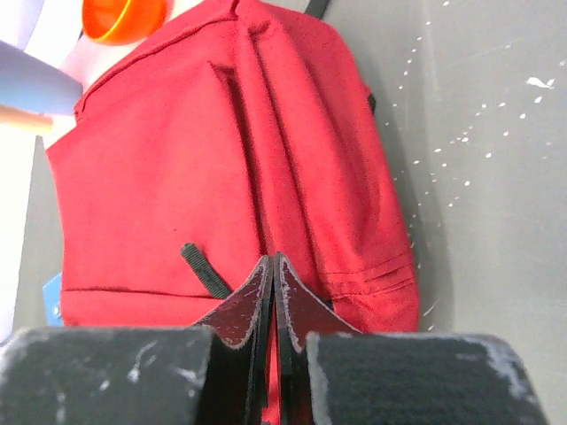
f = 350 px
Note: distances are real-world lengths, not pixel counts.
Straight-line distance, pixel (85, 174) to pixel (156, 172): 9.1 cm.
The camera depth at pixel (156, 172) is 24.8 cm.
The straight-line distance between pixel (564, 211) and pixel (14, 96) is 57.8 cm.
Pixel (474, 197) and pixel (198, 27) are 21.2 cm apart.
The camera depth at pixel (198, 27) is 23.1 cm.
Measured from the camera, the closer of pixel (85, 174) and pixel (564, 211) is pixel (564, 211).
From where the picture was taken, pixel (72, 176) is about 30.5 cm away.
